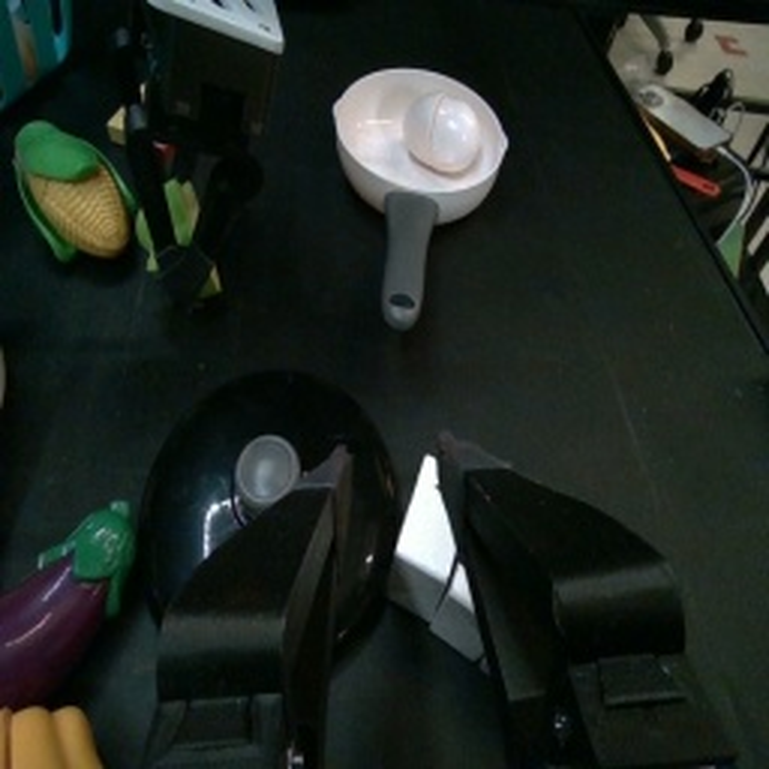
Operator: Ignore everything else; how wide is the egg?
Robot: I'd estimate 5.0 cm.
